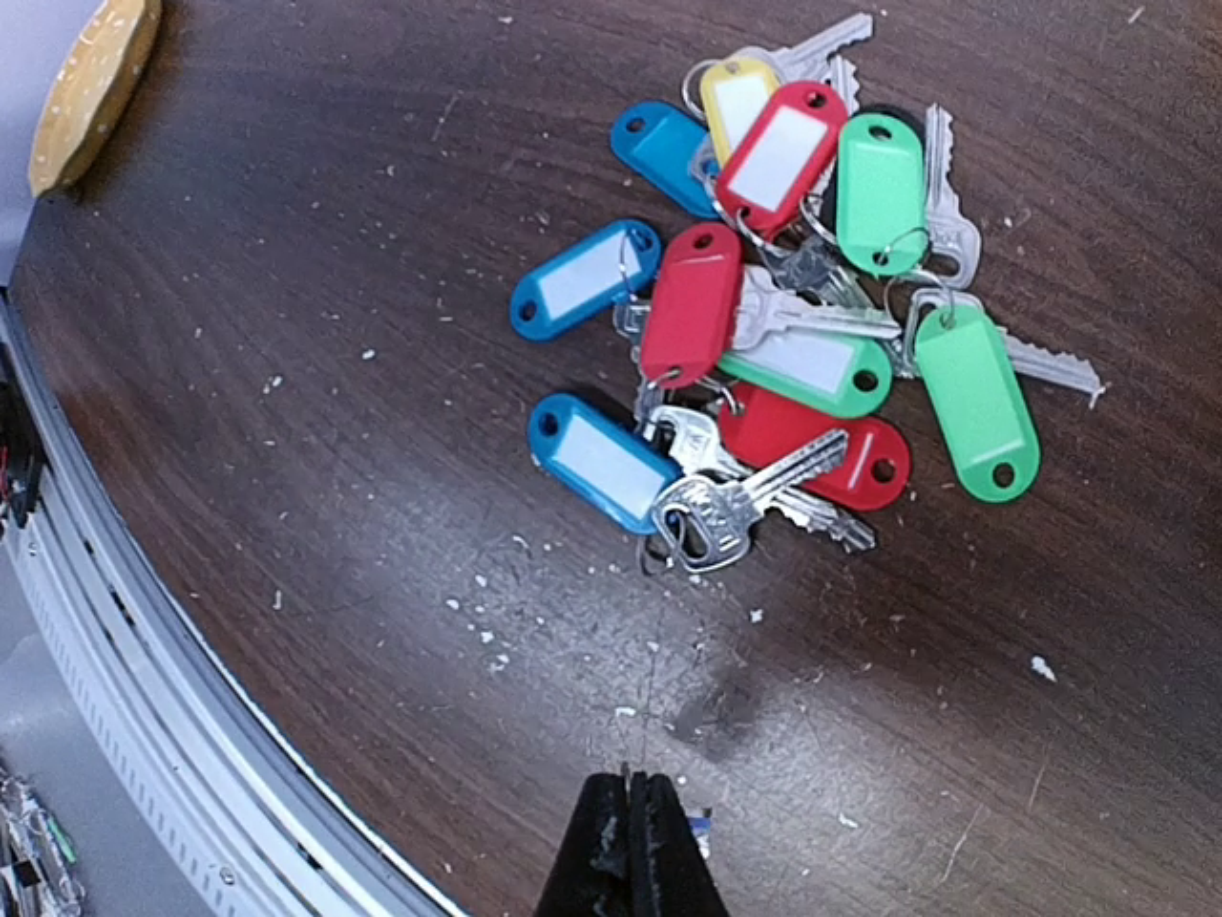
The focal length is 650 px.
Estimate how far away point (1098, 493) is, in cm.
12.8
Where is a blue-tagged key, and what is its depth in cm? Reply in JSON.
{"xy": [579, 447], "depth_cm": 17.1}
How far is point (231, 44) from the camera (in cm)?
26.8
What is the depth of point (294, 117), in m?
0.236
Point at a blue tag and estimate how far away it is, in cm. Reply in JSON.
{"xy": [655, 138], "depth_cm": 17.1}
